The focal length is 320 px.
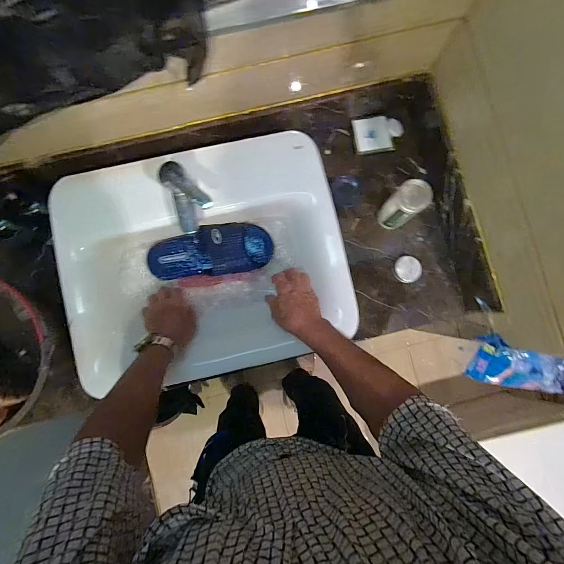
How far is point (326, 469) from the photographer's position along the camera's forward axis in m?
0.392

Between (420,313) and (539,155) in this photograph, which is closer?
(539,155)

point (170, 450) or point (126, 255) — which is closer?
point (126, 255)

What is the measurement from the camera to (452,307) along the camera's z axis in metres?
0.728

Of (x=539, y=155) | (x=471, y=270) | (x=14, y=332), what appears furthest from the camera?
(x=471, y=270)

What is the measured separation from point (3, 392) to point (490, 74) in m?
0.957

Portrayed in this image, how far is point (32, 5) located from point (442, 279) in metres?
0.792

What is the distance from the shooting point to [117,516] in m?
0.303

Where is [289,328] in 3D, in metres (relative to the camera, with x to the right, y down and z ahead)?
(0.013, 0.082, 0.564)

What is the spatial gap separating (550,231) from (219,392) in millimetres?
1272

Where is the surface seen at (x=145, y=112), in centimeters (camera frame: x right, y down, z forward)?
(-29.8, -37.0, 69.1)

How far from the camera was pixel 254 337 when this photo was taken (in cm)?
70.4

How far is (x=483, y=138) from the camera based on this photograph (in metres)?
0.571

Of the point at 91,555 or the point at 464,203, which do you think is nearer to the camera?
the point at 91,555

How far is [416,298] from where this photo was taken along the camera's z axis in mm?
731

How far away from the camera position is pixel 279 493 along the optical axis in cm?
34.7

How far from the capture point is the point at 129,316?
2.282 feet

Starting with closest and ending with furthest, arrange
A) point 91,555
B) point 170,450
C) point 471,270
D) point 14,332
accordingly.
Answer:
point 91,555 → point 14,332 → point 471,270 → point 170,450

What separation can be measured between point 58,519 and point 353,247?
653mm

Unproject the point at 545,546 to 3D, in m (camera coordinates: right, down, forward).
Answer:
(0.201, 0.202, 0.241)

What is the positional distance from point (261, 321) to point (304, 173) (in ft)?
1.084

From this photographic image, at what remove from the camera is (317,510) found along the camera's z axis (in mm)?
310

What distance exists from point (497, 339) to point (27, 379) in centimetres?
90.7
